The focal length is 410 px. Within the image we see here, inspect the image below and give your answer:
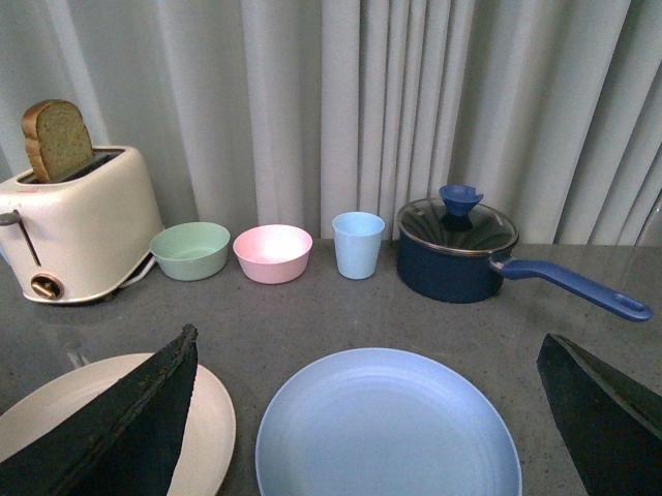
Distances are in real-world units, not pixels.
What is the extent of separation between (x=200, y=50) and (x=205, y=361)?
16.83 inches

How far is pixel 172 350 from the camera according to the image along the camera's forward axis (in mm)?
88

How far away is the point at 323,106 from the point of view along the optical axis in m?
0.61

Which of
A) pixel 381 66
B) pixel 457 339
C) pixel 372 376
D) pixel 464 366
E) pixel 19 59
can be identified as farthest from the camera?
pixel 19 59

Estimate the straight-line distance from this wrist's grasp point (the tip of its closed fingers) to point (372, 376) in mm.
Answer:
357

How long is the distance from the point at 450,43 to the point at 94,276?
1.846 feet

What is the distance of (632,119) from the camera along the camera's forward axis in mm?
587

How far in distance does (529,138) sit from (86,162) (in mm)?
673

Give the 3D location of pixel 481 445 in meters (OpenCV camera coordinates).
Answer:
(0.135, 0.174, 0.368)

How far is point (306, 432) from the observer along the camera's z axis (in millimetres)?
383

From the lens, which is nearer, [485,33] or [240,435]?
[240,435]

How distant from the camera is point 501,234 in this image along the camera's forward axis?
1.821 ft

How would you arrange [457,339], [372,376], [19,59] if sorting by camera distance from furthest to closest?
[19,59] > [457,339] > [372,376]

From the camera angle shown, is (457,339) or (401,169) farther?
(401,169)

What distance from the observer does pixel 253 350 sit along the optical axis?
19.11 inches

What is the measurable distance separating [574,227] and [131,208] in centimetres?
71.5

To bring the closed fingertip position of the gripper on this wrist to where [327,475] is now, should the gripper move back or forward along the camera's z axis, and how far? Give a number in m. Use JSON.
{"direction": "forward", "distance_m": 0.249}

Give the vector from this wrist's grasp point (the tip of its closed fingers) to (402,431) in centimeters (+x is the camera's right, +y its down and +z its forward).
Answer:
(6.0, 14.7, 28.8)

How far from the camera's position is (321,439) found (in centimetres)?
37.9

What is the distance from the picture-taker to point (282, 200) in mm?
676

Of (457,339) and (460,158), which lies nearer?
(457,339)

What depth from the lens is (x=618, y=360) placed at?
0.48 metres

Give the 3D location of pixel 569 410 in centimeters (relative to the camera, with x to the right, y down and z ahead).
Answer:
(5.2, 3.4, 8.9)

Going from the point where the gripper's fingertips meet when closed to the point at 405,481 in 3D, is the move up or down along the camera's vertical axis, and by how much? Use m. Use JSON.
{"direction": "down", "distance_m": 0.172}

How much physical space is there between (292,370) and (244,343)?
0.239ft

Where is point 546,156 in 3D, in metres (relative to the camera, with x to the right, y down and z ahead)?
(0.339, -0.152, 0.644)

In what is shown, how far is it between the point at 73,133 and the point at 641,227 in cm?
90.4
